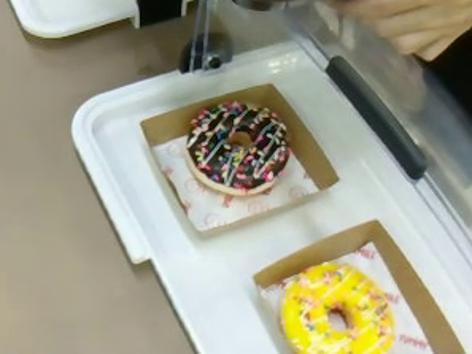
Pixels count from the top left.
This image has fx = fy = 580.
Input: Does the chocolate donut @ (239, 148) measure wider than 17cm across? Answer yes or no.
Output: no
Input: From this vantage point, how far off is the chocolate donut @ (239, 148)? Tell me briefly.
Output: 50.4cm from the camera.
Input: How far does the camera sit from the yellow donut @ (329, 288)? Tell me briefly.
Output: 43.5cm.
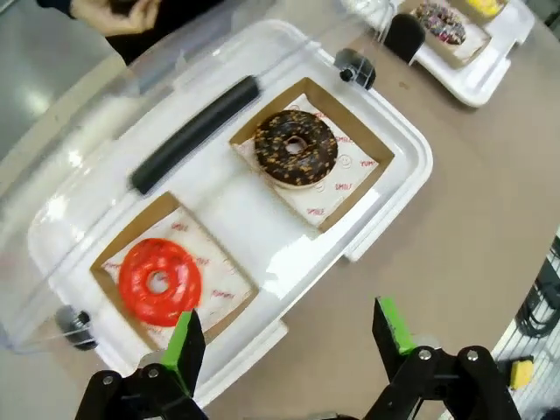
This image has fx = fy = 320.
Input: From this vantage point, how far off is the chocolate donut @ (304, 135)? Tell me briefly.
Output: 34.3cm from the camera.
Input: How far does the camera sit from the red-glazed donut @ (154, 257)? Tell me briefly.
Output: 30.3cm.
